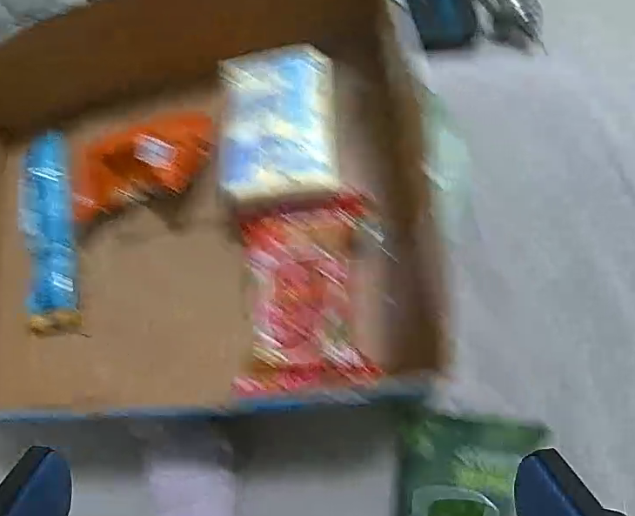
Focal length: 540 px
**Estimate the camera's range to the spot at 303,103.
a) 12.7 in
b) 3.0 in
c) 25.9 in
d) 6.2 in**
a

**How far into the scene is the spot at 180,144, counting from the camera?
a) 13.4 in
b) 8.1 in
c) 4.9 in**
a

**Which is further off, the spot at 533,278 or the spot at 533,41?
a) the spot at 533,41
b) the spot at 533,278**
a

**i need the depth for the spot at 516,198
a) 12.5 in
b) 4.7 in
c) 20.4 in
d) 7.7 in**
a

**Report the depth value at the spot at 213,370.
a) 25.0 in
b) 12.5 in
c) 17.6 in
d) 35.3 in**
b

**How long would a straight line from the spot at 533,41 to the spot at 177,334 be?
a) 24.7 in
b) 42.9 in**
b

